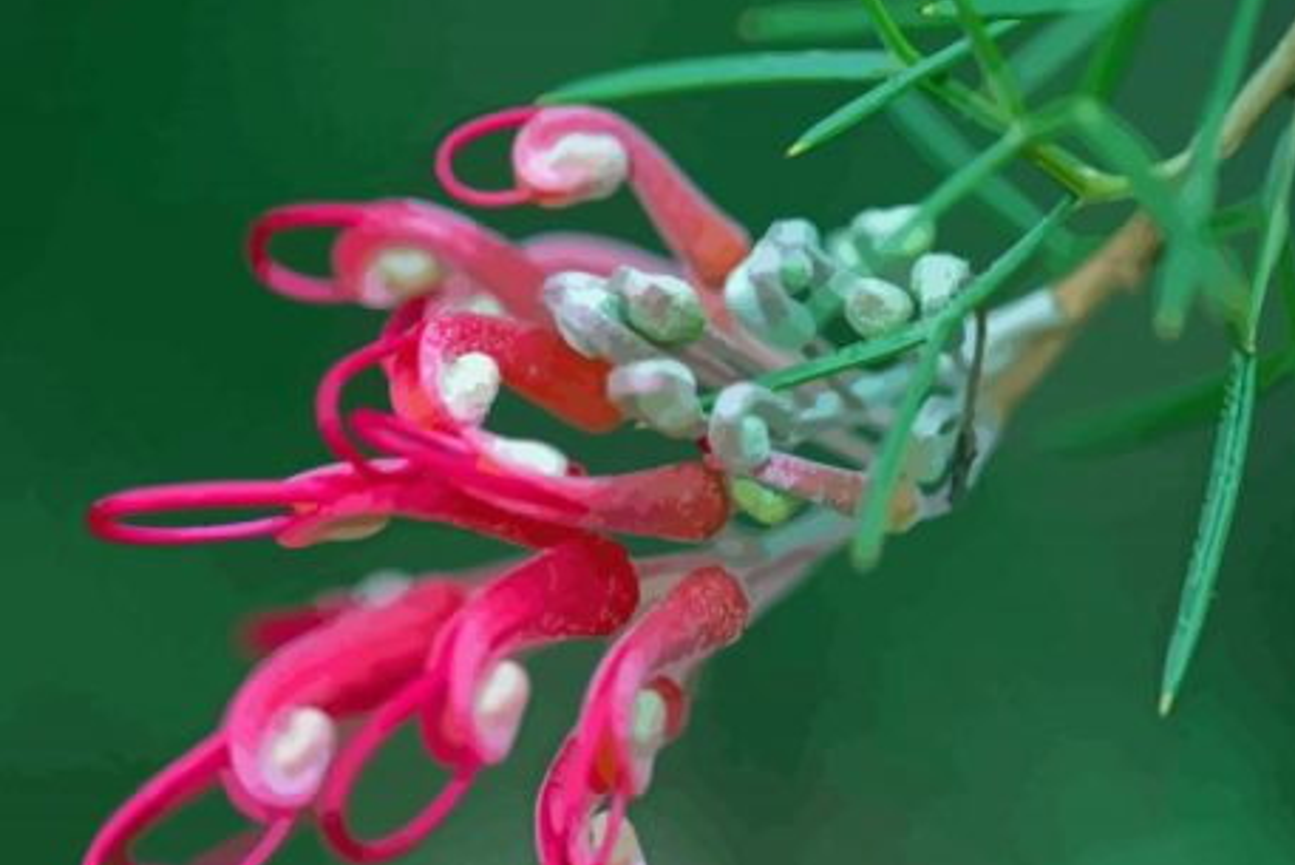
Q: Estimate the camera's range to the thin green leaf located at (1234,418).
A: around 13.8 centimetres
Q: distance from camera to the pink filament loop located at (199,500)?
A: around 14.6 centimetres
Q: For this image, determine the depth of the flower head located at (468,475).
A: around 14.2 centimetres
Q: What's the as-the-crow-flies distance from the flower head located at (468,475) to the spot at (585,129)?
A: around 1.8 centimetres
Q: Estimate the distance between the camera and the curled pink style located at (313,511).
A: around 14.7 centimetres
